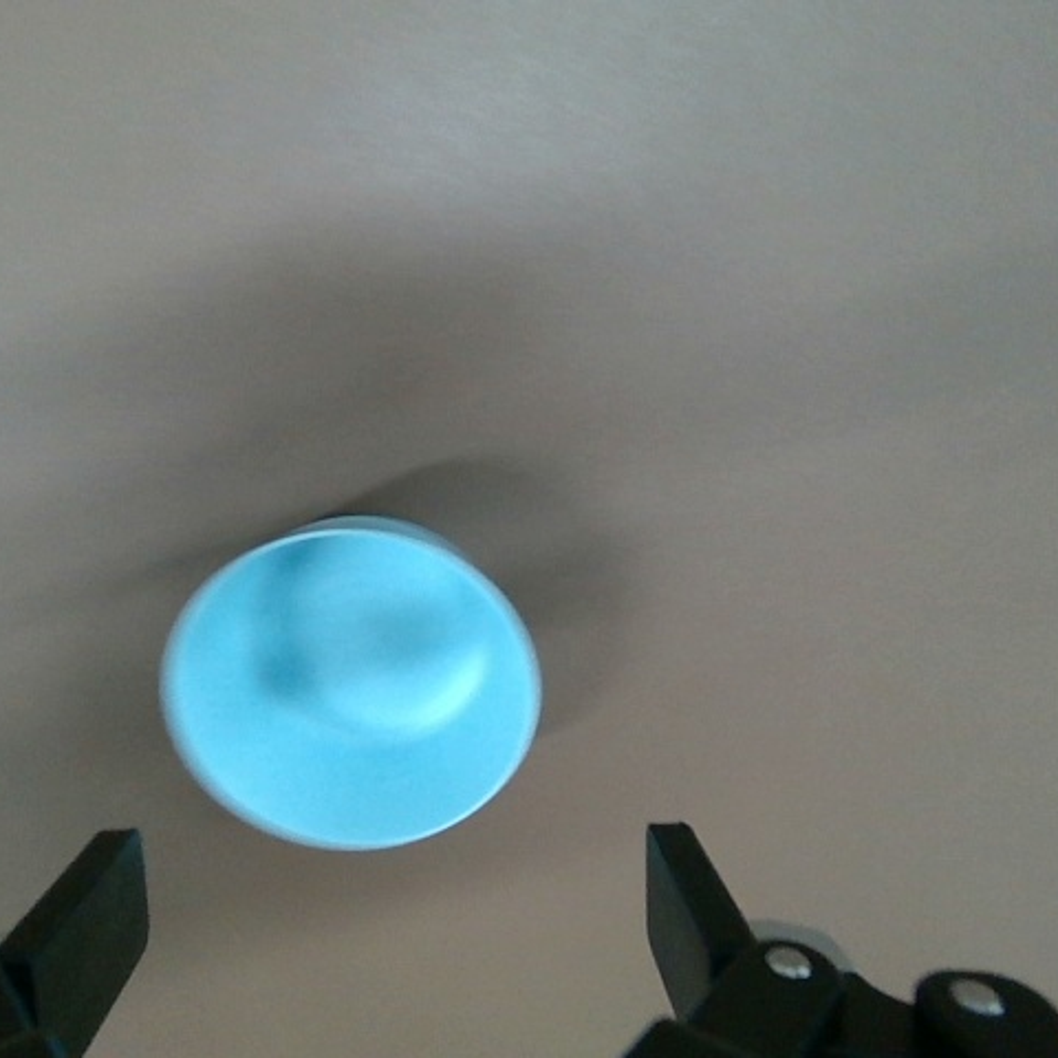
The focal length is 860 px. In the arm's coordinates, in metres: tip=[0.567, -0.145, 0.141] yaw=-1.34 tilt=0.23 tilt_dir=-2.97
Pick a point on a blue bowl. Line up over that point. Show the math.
Blue bowl: at (351, 673)
Where the gripper would land: (423, 559)
Gap right in the image: about -0.028 m
Gap up in the image: about -0.047 m
Image right, in the arm's axes = (cos(yaw), sin(yaw)) = (cos(-1.34), sin(-1.34)) = (0.229, -0.973)
Image up, in the arm's axes = (-sin(yaw), cos(yaw)) = (0.973, 0.229)
Move = gap right * image right + gap up * image up = -0.028 * (0.229, -0.973) + (-0.047) * (0.973, 0.229) = (-0.052, 0.016) m
New position = tip + move = (0.567, -0.145) + (-0.052, 0.016) = (0.515, -0.129) m
Length of the move = sqrt((-0.052)^2 + 0.016^2) = 0.054 m
Lined up before the move (within 0.02 m)? 0.054 >= 0.02, so no
